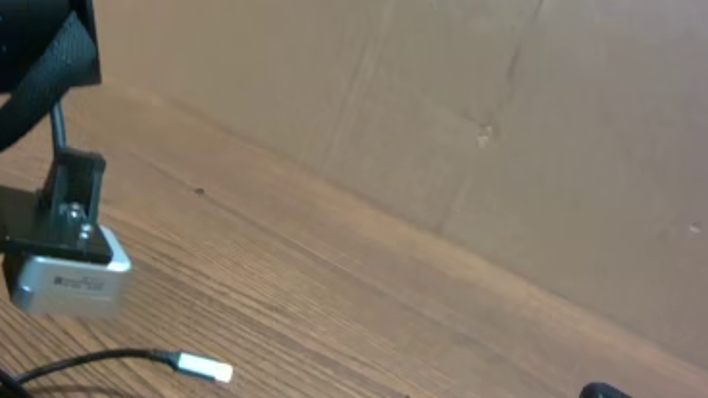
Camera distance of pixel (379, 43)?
Approximately 0.649 m

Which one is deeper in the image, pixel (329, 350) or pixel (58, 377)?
Pixel (329, 350)

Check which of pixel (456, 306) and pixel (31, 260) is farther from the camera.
Pixel (456, 306)

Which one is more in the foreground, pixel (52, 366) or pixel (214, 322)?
Pixel (52, 366)

